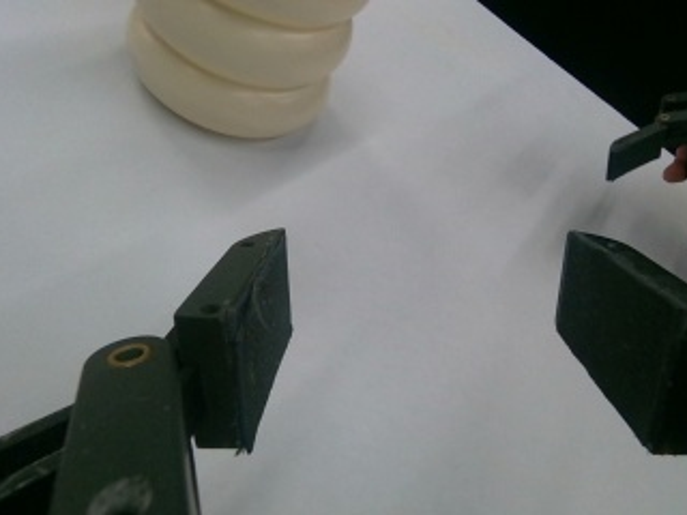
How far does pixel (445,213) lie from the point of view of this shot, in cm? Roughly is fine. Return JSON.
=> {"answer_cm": 27}
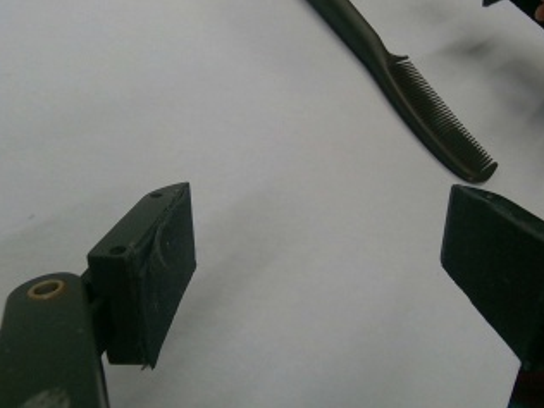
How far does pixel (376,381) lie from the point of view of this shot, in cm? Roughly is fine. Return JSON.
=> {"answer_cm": 15}
